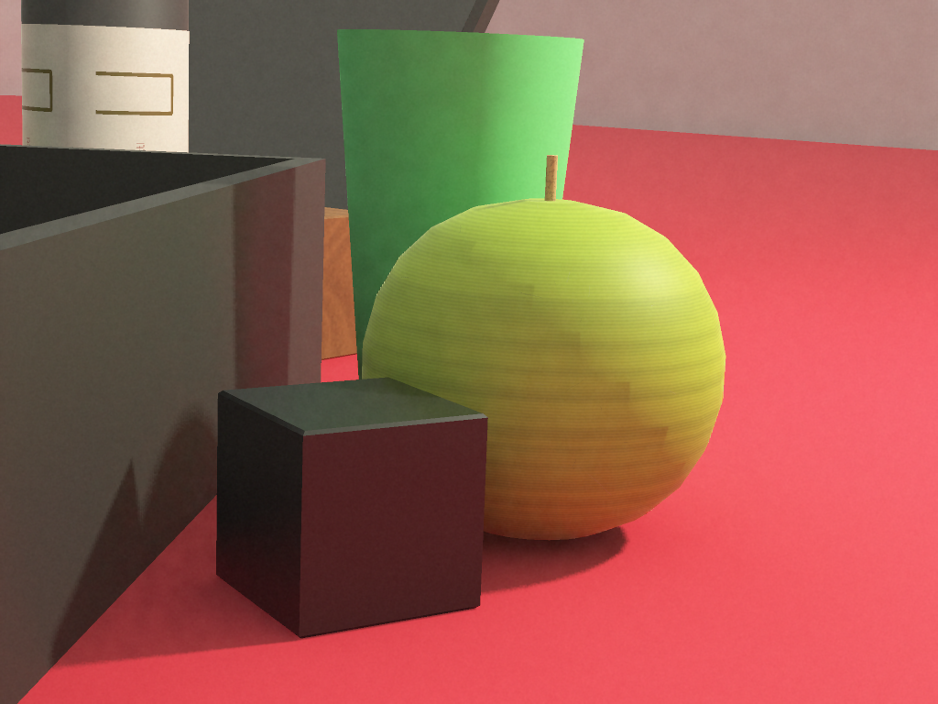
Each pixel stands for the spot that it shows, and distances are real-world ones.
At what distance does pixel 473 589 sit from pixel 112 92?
1.003 feet

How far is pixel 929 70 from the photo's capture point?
105.62 inches

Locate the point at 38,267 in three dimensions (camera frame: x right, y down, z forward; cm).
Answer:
(-7.0, -1.4, 25.3)

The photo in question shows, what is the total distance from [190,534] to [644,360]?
0.360 feet

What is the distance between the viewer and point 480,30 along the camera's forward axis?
88.0 cm

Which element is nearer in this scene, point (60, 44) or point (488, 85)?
point (488, 85)

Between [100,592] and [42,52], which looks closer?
[100,592]

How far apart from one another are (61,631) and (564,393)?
0.356ft

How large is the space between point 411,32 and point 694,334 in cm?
11.1

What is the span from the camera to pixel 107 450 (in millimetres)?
294

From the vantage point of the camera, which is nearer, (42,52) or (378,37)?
(378,37)

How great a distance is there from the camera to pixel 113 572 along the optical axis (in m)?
0.301

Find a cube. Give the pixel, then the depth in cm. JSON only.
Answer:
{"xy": [350, 502], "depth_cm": 28.7}

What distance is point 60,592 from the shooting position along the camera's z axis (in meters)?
0.272

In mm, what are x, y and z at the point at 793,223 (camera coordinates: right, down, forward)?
(247, -98, 1181)

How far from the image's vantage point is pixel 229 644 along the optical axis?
0.283 metres

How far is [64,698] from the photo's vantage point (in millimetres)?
257

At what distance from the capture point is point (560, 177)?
1.341 ft
